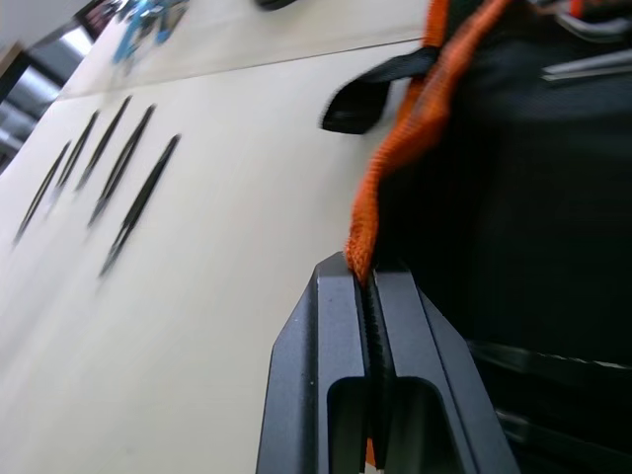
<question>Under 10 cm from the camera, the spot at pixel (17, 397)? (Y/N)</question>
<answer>N.</answer>
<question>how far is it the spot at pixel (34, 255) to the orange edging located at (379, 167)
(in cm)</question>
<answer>36.6 cm.</answer>
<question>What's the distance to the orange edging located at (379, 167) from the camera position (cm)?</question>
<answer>9.5 cm.</answer>
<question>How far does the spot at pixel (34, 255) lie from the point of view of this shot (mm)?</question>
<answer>344 mm.</answer>
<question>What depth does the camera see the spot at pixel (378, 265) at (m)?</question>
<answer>0.080 m.</answer>
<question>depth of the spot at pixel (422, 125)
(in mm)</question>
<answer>110 mm.</answer>
